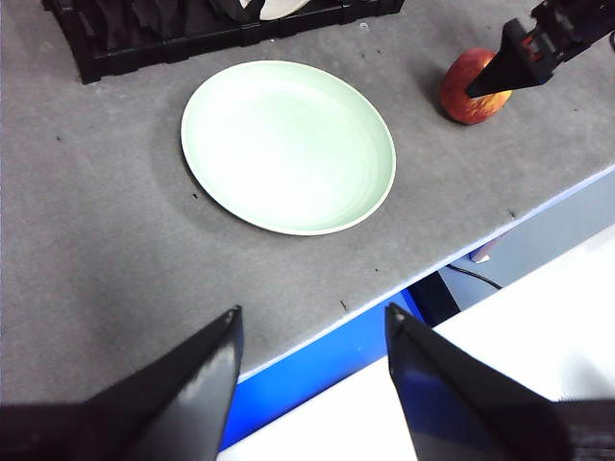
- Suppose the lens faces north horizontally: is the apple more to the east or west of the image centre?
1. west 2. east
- 2.
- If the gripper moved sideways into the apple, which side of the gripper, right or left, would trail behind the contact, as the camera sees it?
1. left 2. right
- 1.
